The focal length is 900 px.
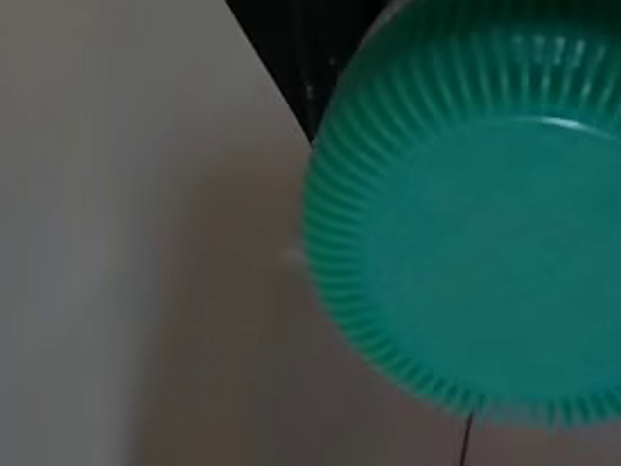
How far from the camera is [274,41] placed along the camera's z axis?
3.12 inches

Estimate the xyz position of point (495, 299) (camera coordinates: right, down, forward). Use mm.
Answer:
(14, 5, 65)

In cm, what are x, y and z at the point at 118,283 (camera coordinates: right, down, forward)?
(-13.6, 3.8, 67.2)

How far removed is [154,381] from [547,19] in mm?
662

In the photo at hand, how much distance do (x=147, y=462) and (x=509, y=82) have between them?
0.701 meters

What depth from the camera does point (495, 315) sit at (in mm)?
66

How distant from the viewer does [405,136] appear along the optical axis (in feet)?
0.205

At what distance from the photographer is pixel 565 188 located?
0.060 m

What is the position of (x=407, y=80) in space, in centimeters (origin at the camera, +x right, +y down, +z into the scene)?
(0.7, -1.0, 6.2)

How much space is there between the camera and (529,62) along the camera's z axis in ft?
0.195

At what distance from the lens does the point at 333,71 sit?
0.077 m

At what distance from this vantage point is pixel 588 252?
0.201 feet

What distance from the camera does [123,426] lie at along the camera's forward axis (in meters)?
0.711

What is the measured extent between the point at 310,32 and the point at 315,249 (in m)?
0.019

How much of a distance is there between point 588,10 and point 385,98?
0.015m

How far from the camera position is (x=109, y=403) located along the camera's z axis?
706mm
